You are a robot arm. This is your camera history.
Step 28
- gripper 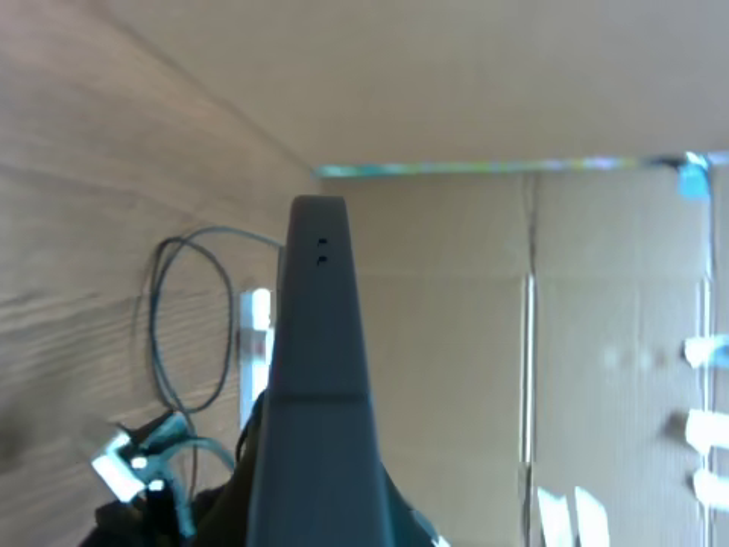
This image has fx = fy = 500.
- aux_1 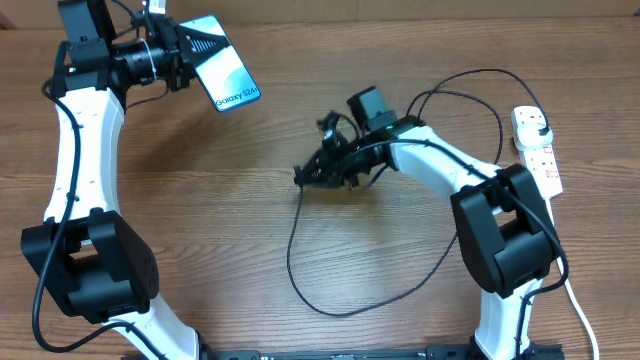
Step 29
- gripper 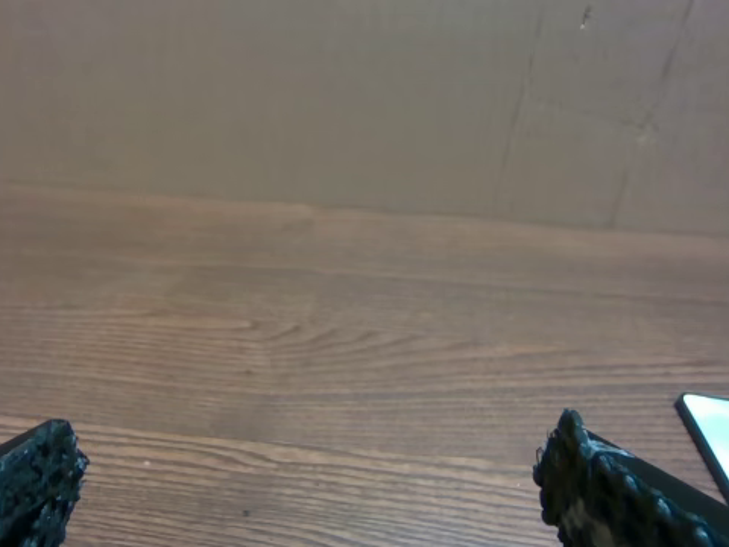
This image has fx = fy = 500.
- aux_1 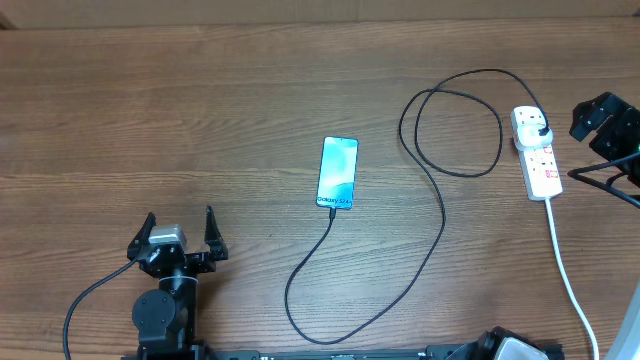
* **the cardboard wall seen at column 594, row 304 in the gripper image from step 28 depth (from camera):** 99.3cm.
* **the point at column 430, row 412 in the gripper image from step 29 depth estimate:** 33.2cm.
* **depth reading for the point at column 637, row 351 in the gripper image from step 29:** 41.4cm.
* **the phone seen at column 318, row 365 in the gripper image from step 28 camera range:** 8.1cm.
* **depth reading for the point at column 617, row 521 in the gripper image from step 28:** 98.3cm.
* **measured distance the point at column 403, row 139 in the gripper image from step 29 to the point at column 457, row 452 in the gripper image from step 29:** 38.4cm.
